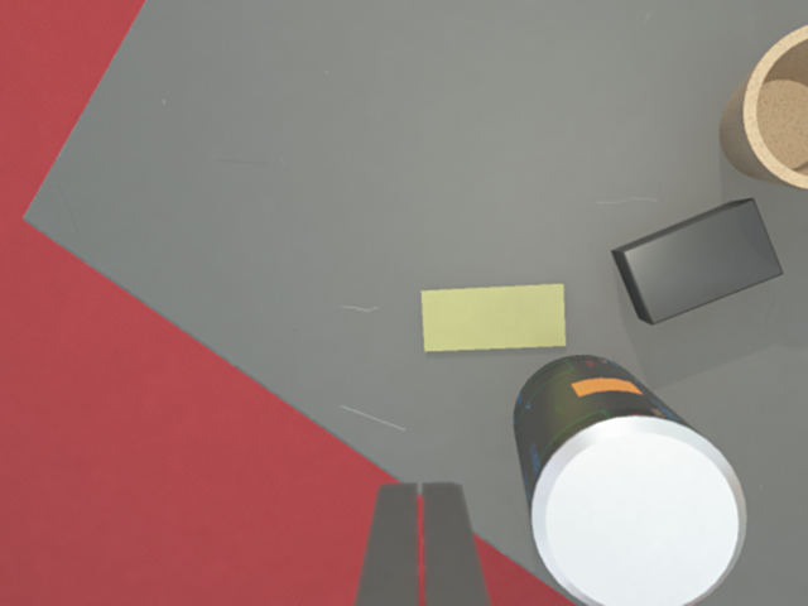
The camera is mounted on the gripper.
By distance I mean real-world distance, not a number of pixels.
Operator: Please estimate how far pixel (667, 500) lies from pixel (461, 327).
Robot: 141 mm.
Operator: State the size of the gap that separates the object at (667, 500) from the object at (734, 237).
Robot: 23 mm.
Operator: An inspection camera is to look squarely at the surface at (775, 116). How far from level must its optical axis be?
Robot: 90°.
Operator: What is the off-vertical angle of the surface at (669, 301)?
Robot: 90°.
